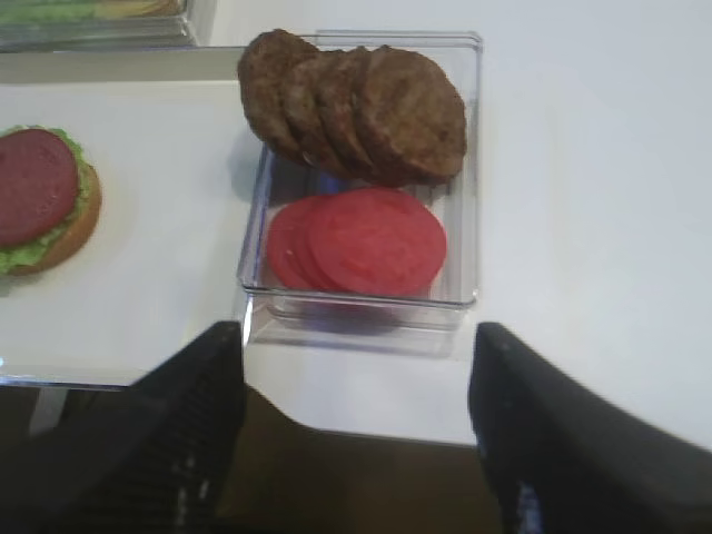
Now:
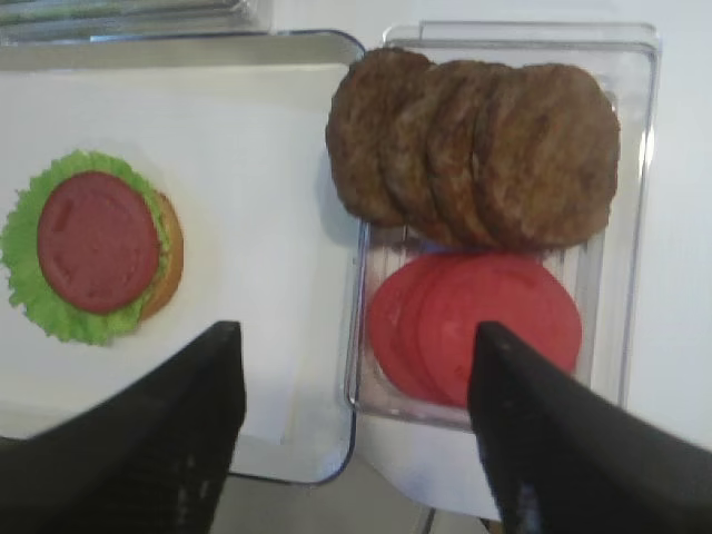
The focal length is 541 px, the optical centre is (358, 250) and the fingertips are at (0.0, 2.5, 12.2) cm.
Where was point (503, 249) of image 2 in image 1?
[380, 178]
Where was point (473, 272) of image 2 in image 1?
[356, 199]
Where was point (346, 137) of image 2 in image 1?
[253, 71]
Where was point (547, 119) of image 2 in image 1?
[408, 83]
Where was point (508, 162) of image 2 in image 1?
[378, 97]
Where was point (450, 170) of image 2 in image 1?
[334, 99]
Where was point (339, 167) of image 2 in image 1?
[247, 95]
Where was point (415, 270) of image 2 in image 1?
[308, 202]
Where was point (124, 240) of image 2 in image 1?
[45, 183]
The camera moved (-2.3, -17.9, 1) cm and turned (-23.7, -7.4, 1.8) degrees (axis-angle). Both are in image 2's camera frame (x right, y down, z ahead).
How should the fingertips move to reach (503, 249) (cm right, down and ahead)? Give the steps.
In image 1: (380, 178)
Lens distortion: small
Corrected for the turn = (380, 178) rotated by (23.7, 7.4, -1.8) degrees = (455, -84)
Shift in y = -84 - 249 = -333 px
Pixels from centre = -84 - 250 = -334 px
Depth = (focal length * move down - pixels from centre * move ahead) / shift = (541 * (-17.9) - (-334) * 1) / (-333) = (-9683.9 - (-334)) / (-333) = -9349.9 / (-333) = 28.1 cm
Right of the camera = (x - centre x) * depth / focal length = (503 - 358) * 28.1 / 541 = 7.5 cm
Down from the camera = (y - centre y) * depth / focal length = (249 - 250) * 28.1 / 541 = -0.1 cm
Offset = (right, down, depth) - fingertips = (7.5, -0.1, 28.1) - (0.0, 2.5, 12.2) = (7.5, -2.6, 15.9) cm
Would the fingertips close on that exact spot? no
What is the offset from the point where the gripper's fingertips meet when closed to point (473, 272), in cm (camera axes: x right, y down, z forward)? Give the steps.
In image 1: (356, 199)
Lens distortion: small
Corrected for the turn = (356, 199) rotated by (23.7, 7.4, -1.8) degrees = (426, -54)
Shift in y = -54 - 272 = -326 px
Pixels from centre = -54 - 250 = -304 px
Depth = (focal length * move down - pixels from centre * move ahead) / shift = (541 * (-17.9) - (-304) * 1) / (-326) = (-9683.9 - (-304)) / (-326) = -9379.9 / (-326) = 28.8 cm
Right of the camera = (x - centre x) * depth / focal length = (473 - 358) * 28.8 / 541 = 6.1 cm
Down from the camera = (y - centre y) * depth / focal length = (272 - 250) * 28.8 / 541 = 1.2 cm
Offset = (right, down, depth) - fingertips = (6.1, 1.2, 28.8) - (0.0, 2.5, 12.2) = (6.1, -1.3, 16.6) cm
Would the fingertips close on that exact spot? no
